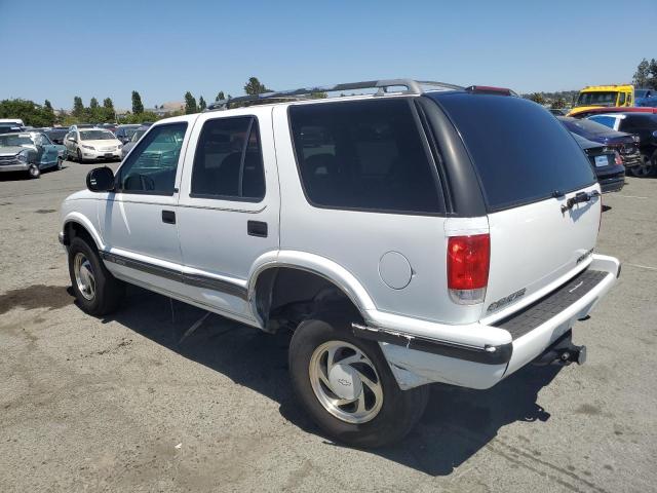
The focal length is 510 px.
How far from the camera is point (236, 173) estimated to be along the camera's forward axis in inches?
132

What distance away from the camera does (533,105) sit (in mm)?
3373

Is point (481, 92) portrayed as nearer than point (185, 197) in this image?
Yes

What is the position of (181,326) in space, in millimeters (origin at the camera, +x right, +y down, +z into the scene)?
(-1378, 744, 4801)

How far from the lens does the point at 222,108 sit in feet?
13.3

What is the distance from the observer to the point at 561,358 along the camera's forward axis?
287 centimetres

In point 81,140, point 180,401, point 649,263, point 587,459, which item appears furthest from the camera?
point 81,140

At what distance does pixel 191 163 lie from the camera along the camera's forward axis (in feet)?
12.0

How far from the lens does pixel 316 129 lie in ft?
9.77

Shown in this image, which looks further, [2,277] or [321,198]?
[2,277]

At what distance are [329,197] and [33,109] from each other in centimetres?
7455

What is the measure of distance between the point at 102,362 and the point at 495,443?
3.00m

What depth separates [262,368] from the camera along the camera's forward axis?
394 centimetres

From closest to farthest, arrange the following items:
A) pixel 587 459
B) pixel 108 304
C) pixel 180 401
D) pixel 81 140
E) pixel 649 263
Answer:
pixel 587 459 → pixel 180 401 → pixel 108 304 → pixel 649 263 → pixel 81 140

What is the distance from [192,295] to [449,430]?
6.60 ft

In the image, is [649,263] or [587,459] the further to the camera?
[649,263]

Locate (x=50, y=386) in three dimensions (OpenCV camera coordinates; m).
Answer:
(-2.01, 1.02, 3.72)

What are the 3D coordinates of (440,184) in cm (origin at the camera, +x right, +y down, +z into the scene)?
(52, -29, 239)

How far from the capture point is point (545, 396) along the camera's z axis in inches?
133

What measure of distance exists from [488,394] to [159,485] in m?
2.11

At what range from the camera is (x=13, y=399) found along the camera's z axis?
357 centimetres

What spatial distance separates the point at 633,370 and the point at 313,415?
238 cm

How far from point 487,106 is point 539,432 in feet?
6.29
